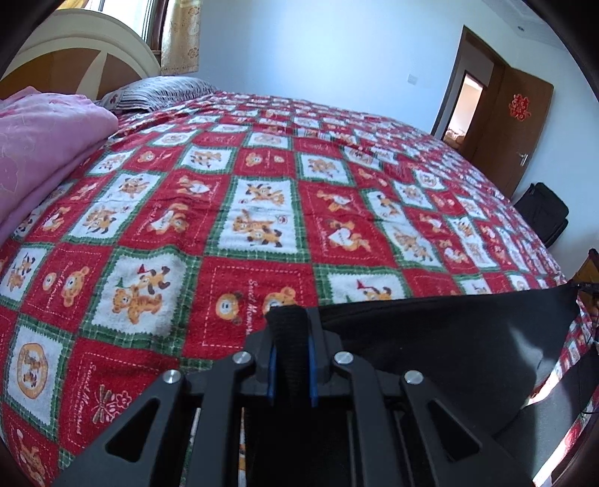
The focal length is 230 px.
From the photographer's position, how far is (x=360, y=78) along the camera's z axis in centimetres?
158.3

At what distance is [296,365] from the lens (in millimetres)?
91

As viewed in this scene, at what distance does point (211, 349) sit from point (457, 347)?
20.4 centimetres

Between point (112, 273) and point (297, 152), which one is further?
point (297, 152)

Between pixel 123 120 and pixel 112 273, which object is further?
pixel 123 120

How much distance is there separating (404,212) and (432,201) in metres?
0.127

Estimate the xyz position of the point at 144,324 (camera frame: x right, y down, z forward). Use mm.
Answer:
(-103, 48, 131)

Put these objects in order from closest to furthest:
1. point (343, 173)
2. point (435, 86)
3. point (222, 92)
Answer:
1. point (343, 173)
2. point (222, 92)
3. point (435, 86)

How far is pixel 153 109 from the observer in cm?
55.6

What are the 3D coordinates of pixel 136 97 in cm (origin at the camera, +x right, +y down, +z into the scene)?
(-56.2, -56.9, 53.0)

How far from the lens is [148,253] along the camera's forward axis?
0.578 feet

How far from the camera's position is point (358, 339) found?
14.2cm

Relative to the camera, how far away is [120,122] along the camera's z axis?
46.3 centimetres

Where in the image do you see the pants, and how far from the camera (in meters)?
(442,337), 0.159 meters

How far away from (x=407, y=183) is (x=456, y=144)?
4.618 meters

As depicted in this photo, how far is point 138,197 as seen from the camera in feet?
0.757

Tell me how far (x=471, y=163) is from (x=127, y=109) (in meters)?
3.410

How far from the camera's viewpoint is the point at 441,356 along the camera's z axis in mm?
147
